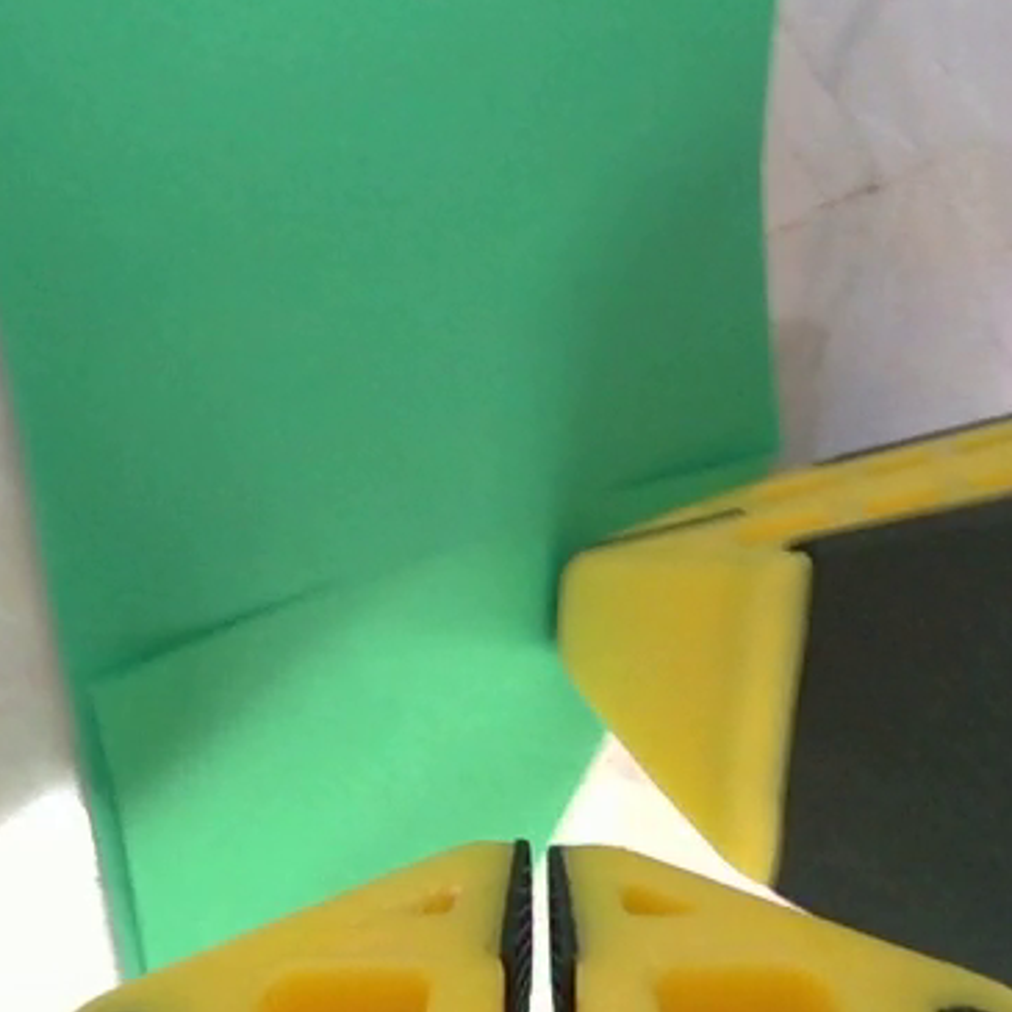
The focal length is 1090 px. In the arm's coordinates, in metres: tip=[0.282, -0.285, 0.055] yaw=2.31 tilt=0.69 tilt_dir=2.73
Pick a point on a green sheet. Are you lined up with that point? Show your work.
Green sheet: pixel (359, 126)
Where the gripper would land if lowered vertically: (335, 754)
Offset right in the picture ~ 0.005 m
Offset up in the picture ~ 0.067 m
Picture right, in the arm's axes = (cos(yaw), sin(yaw)) = (cos(2.31), sin(2.31)) = (-0.674, 0.739)
Picture up, in the arm's axes = (-sin(yaw), cos(yaw)) = (-0.739, -0.674)
Move = offset right * picture right + offset up * picture up = 0.005 * (-0.674, 0.739) + 0.067 * (-0.739, -0.674) = (-0.053, -0.041) m
Target = tip + move = (0.282, -0.285) + (-0.053, -0.041) = (0.229, -0.326) m
Distance to move = sqrt((-0.053)**2 + (-0.041)**2) = 0.067 m
Lined up (within 0.02 m)? 0.067 >= 0.02, so no
